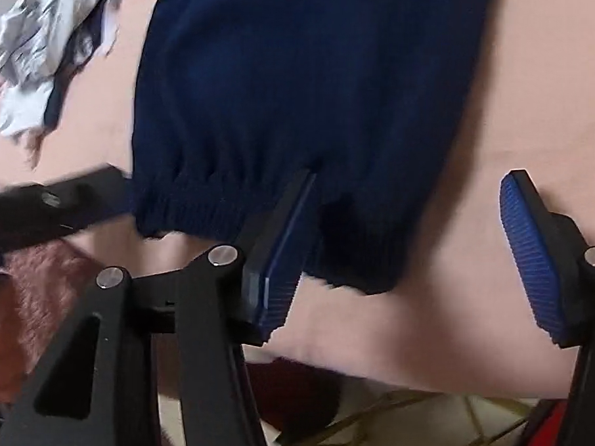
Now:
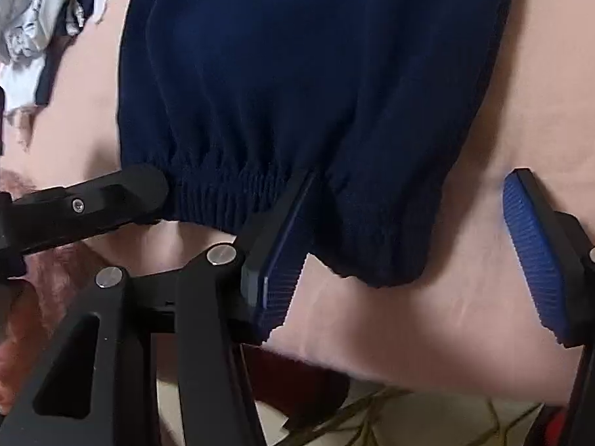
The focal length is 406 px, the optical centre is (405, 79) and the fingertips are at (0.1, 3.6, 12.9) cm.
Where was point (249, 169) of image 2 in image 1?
[246, 188]
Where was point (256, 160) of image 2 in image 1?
[252, 179]
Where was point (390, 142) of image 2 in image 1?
[380, 169]
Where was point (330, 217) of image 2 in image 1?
[327, 221]
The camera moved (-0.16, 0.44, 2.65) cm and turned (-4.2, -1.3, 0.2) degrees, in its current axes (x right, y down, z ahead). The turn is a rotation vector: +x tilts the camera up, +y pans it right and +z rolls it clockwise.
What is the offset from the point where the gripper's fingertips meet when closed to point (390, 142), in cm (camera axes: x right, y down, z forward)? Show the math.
Match in image 1: (380, 169)
Lens distortion: small
Without the rotation = (380, 169) rotated by (4.2, 1.3, -0.2) degrees = (390, 138)
Parallax in y = 138 - 142 = -4 px, too small to triangulate
Depth by eye ≈ 11.9 cm
Right of the camera = (x - centre x) * depth / focal length = (390 - 405) * 11.9 / 406 = -0.4 cm
Down from the camera = (y - centre y) * depth / focal length = (142 - 79) * 11.9 / 406 = 1.8 cm
From the fingertips = (right, down, depth) - fingertips = (-0.4, 1.8, 11.9) - (0.1, 3.6, 12.9) = (-0.5, -1.8, -1.0) cm
Would the fingertips close on that exact spot? no
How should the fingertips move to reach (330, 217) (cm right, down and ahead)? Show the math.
Match in image 1: (327, 221)
Lens distortion: too large to triangulate
Depth by eye ≈ 11.9 cm
Right of the camera ≈ -2.3 cm
Down from the camera ≈ 4.3 cm
From the fingertips = (right, down, depth) - fingertips = (-2.3, 4.3, 11.9) - (0.1, 3.6, 12.9) = (-2.4, 0.7, -1.0) cm
Would the fingertips close on that exact spot? maybe
